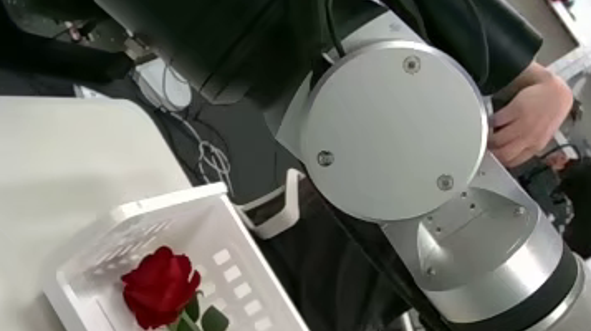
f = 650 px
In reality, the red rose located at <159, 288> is 8.3 cm wide.
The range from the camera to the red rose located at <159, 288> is 70.5 cm.
